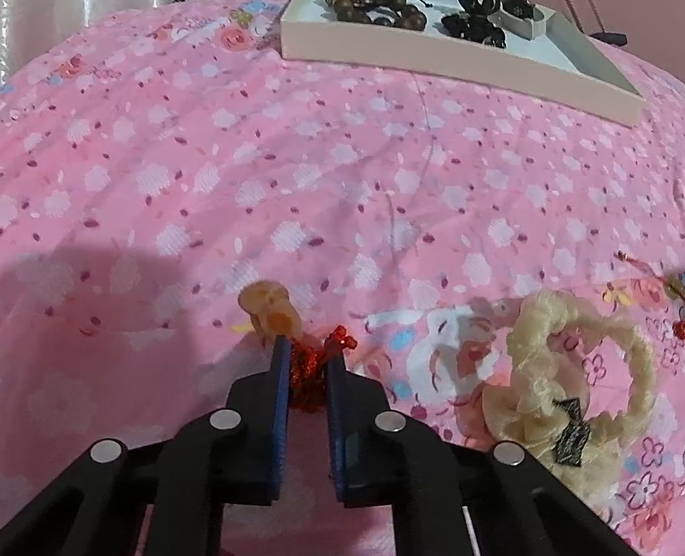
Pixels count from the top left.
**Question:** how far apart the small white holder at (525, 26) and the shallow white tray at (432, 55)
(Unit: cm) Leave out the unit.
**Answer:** 21.0

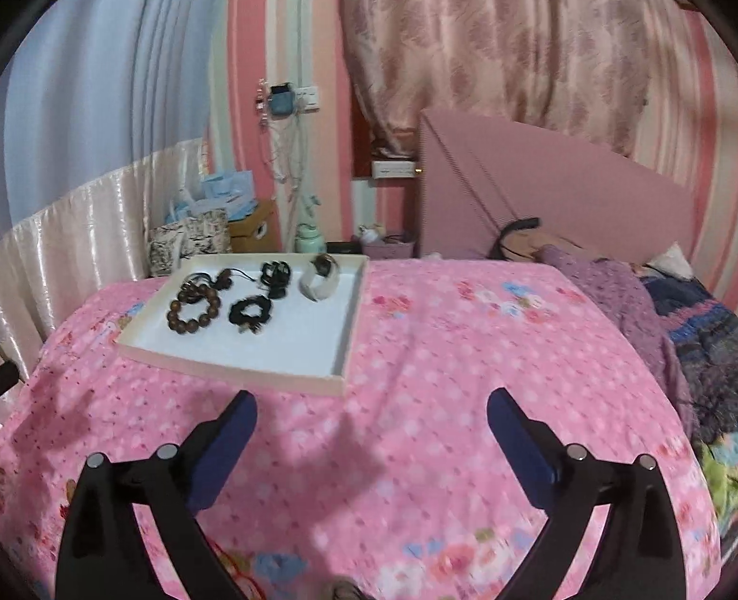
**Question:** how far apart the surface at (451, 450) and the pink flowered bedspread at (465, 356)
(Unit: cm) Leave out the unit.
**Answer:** 11.8

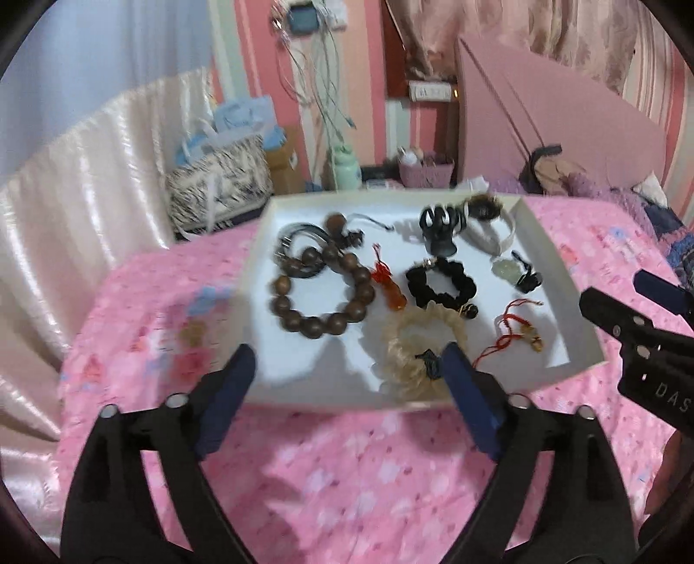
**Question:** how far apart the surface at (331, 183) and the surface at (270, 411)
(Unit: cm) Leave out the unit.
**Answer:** 83.7

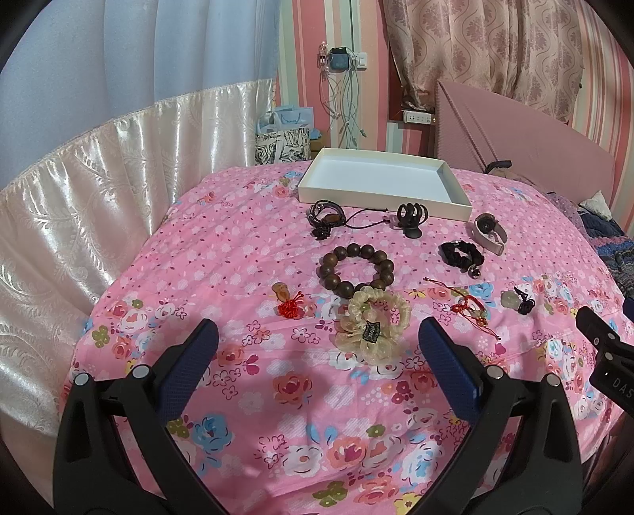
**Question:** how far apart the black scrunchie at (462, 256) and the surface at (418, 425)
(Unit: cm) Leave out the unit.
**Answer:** 23.9

